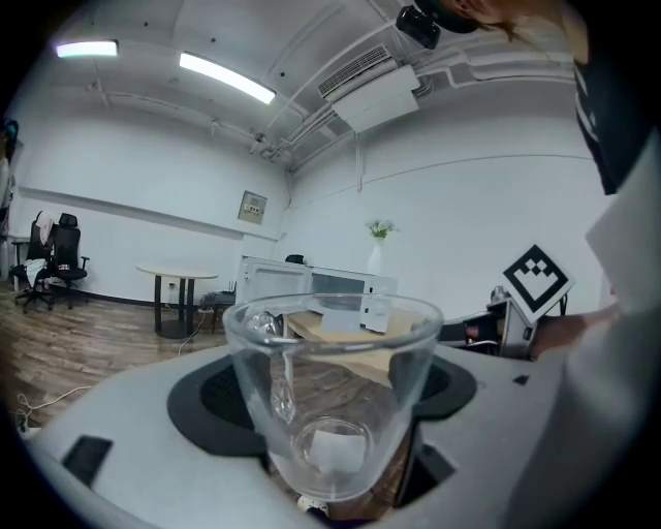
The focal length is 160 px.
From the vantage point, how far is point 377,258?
81.8cm

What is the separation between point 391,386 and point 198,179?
3.24 metres

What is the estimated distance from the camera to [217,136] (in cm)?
196.7

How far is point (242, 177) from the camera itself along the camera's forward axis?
245.9 centimetres

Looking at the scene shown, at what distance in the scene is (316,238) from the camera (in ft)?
7.55

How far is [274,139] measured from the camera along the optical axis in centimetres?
234.0

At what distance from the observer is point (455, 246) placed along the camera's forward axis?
106.7cm

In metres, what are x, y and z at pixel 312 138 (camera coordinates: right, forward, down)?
(-0.316, 2.335, -2.256)

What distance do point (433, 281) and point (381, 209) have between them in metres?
0.93

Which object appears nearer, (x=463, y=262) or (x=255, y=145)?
(x=463, y=262)

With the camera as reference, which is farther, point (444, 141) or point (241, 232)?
point (241, 232)

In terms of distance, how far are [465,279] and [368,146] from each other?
6.809ft

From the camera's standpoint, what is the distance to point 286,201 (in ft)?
10.43

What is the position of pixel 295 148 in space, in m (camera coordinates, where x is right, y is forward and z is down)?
(-0.640, 2.482, -2.183)

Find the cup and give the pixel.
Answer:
(331, 393)

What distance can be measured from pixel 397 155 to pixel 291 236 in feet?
6.96

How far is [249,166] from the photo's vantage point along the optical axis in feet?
8.25

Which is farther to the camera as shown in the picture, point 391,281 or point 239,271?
point 391,281
